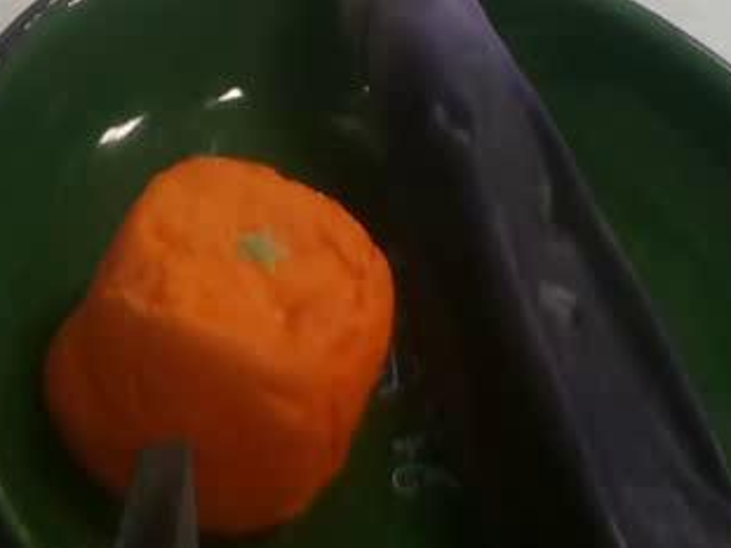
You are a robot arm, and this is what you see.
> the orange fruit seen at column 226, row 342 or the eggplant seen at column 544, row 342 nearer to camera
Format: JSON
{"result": "orange fruit"}
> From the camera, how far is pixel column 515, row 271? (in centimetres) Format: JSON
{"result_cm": 29.1}
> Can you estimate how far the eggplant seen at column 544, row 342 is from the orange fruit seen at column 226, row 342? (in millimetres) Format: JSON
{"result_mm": 70}
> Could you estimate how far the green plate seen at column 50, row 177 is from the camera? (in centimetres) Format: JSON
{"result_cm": 29.8}
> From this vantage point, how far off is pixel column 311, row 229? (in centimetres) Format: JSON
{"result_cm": 26.3}
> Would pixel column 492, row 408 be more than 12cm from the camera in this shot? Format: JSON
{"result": true}
